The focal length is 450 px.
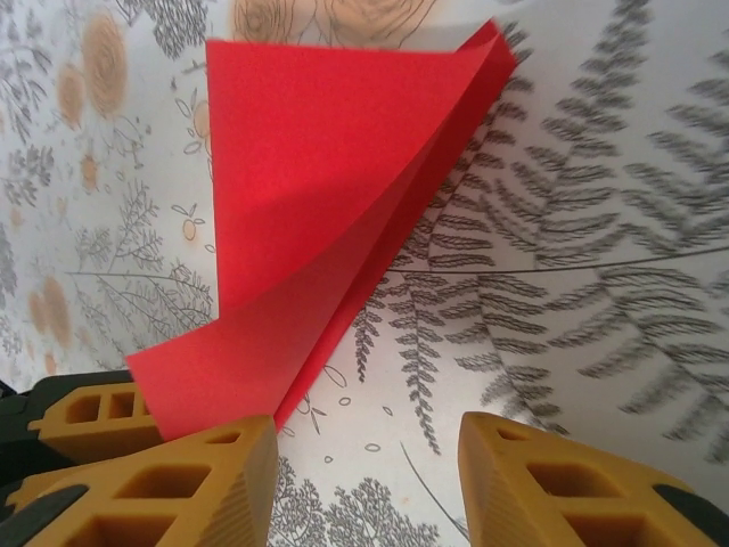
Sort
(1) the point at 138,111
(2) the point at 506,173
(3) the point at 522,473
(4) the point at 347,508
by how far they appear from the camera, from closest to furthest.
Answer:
(3) the point at 522,473 < (2) the point at 506,173 < (4) the point at 347,508 < (1) the point at 138,111

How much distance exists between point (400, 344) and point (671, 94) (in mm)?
78

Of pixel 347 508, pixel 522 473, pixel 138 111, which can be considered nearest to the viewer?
pixel 522 473

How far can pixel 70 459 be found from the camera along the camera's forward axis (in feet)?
0.496

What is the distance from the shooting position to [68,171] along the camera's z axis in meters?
0.237

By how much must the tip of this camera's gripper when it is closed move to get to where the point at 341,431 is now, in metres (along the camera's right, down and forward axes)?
(-0.008, 0.015, 0.045)

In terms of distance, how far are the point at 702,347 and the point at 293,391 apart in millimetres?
105

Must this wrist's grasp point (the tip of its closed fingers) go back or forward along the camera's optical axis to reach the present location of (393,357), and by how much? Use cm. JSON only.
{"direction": "forward", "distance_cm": 2.7}

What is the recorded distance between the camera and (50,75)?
0.230 meters

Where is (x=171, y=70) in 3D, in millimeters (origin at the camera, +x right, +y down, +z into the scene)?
(-71, -74, 162)

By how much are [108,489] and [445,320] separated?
2.93 inches

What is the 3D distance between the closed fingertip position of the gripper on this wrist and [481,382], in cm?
3.0

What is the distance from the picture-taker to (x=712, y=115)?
0.071 metres

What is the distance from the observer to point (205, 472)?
0.071 metres

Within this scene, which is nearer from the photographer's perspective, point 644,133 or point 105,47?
point 644,133

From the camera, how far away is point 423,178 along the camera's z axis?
3.93 inches

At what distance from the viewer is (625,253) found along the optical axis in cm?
8.2

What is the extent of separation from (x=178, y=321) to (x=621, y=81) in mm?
176

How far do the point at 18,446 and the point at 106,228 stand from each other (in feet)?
0.366

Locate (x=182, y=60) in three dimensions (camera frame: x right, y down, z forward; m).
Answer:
(-0.064, -0.074, 0.156)

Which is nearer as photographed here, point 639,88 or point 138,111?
point 639,88

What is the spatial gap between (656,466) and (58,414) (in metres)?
0.171

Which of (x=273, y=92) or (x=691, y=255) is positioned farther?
(x=273, y=92)

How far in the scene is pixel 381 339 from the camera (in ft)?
0.401

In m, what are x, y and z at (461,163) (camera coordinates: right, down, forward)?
(0.021, -0.024, 0.099)

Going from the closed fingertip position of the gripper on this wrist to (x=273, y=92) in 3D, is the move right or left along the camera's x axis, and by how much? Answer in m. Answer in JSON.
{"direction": "left", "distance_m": 0.024}

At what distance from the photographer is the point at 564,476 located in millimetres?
73
